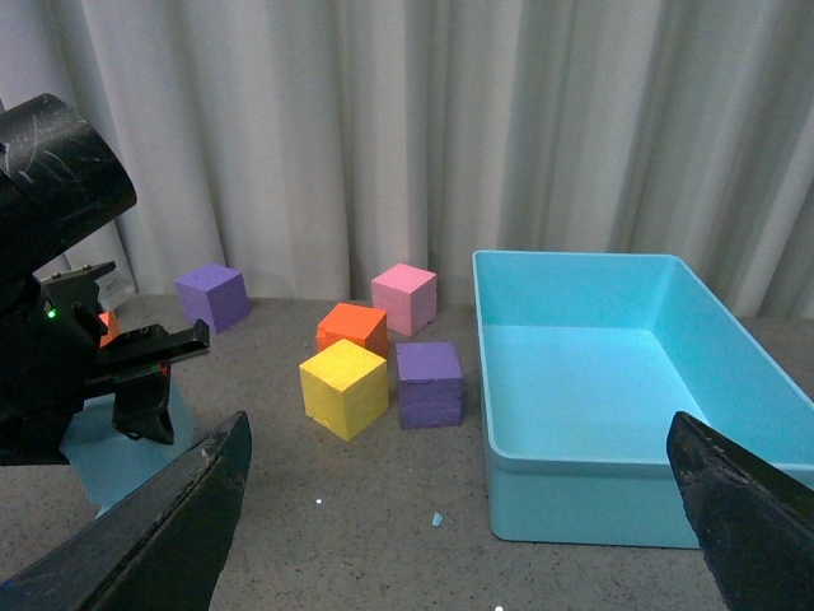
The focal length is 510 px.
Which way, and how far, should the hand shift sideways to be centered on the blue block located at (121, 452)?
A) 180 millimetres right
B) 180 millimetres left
B)
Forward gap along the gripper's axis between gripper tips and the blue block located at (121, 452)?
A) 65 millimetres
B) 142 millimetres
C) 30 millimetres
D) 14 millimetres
B)
